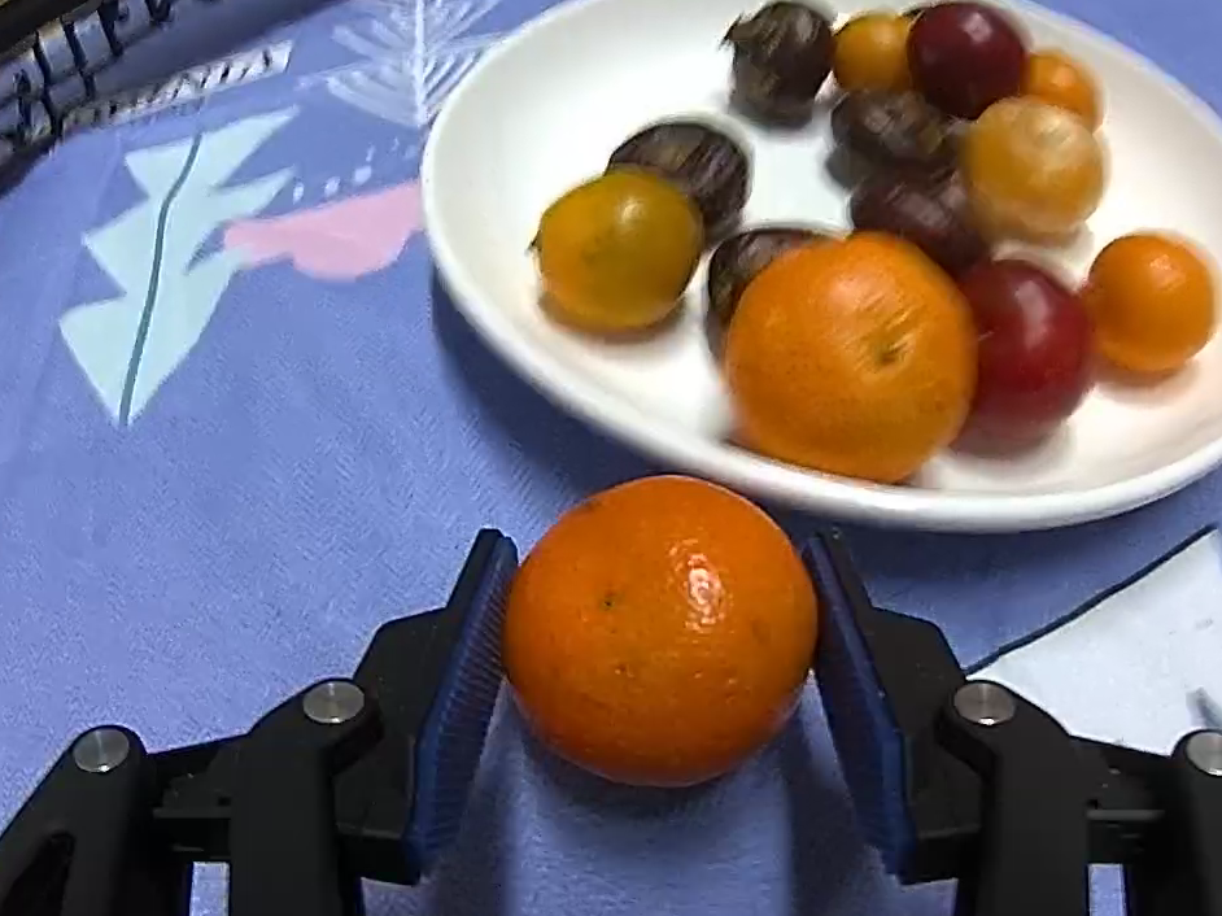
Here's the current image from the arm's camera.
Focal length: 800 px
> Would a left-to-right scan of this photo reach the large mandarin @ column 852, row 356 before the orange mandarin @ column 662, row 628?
no
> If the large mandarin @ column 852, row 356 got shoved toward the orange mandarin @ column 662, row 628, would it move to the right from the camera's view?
no
